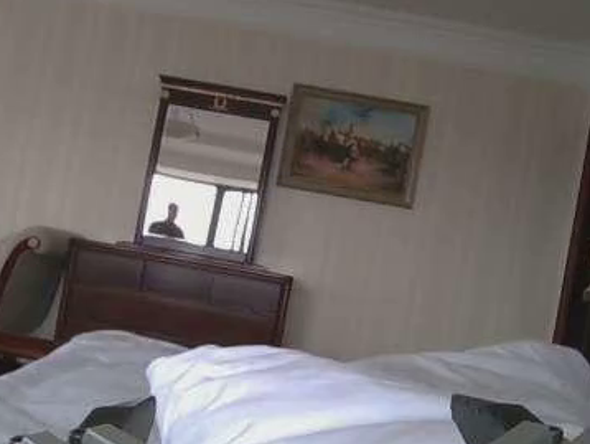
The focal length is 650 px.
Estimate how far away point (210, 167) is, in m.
3.770
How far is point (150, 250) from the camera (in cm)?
336.0
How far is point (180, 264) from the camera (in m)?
3.322
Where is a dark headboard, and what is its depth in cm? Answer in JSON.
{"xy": [188, 301], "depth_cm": 331.9}
